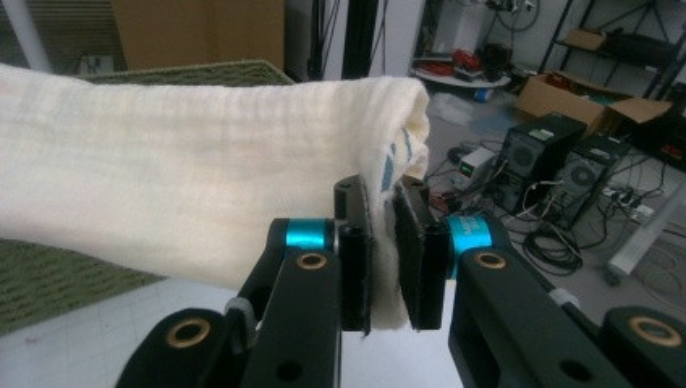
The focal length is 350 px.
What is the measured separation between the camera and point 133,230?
12.9 cm

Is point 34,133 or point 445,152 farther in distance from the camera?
point 445,152

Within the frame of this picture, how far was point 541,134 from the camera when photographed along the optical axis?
142.8 cm

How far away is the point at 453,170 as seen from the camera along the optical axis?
1.841m

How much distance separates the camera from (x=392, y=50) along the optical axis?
2310 millimetres

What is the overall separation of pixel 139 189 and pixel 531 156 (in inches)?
61.00

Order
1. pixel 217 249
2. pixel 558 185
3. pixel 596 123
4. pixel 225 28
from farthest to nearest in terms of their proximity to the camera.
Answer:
pixel 596 123, pixel 225 28, pixel 558 185, pixel 217 249

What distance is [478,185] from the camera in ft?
5.489

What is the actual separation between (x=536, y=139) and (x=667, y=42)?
1617 millimetres

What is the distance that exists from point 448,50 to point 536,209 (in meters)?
1.802

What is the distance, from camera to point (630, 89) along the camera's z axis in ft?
7.959

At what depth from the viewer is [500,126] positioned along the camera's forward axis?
7.820 ft

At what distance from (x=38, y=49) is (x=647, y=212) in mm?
2959

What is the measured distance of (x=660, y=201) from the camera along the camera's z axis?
5.722 feet

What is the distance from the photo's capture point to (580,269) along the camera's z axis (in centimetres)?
135.6

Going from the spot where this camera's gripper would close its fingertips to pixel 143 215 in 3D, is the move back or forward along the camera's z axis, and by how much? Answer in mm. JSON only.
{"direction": "forward", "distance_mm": 18}

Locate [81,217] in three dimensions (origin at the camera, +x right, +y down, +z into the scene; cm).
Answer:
(-9.7, 0.9, 13.0)

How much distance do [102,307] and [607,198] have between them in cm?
208.9

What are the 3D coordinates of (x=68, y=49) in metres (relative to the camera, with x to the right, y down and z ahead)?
(-1.625, -0.856, 2.071)

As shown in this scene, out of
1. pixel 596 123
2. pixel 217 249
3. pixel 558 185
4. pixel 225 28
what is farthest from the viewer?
pixel 596 123

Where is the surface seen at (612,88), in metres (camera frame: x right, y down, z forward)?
(1.946, -0.760, 2.516)

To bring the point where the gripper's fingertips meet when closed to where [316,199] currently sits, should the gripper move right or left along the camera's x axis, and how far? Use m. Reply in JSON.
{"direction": "left", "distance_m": 0.018}

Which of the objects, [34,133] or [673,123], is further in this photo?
[673,123]

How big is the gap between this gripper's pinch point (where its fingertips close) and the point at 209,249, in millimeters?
61

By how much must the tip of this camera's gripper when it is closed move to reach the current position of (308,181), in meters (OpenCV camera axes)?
(-0.021, -0.011, 0.016)

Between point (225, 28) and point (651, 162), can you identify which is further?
point (651, 162)

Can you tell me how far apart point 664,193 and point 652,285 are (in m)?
0.796
